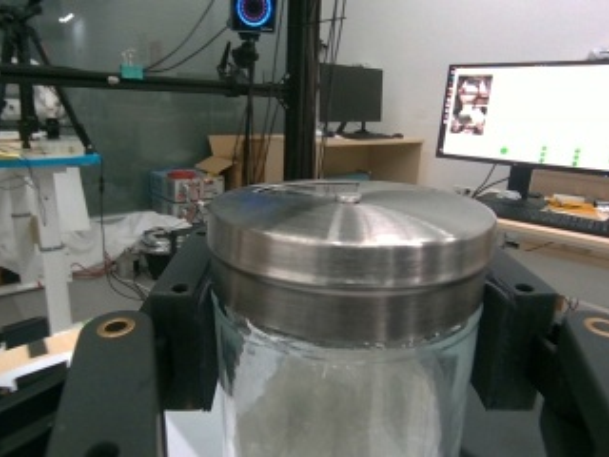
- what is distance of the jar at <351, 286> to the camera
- Maybe 0.06 m.
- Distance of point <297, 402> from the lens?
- Estimated at 0.07 m.
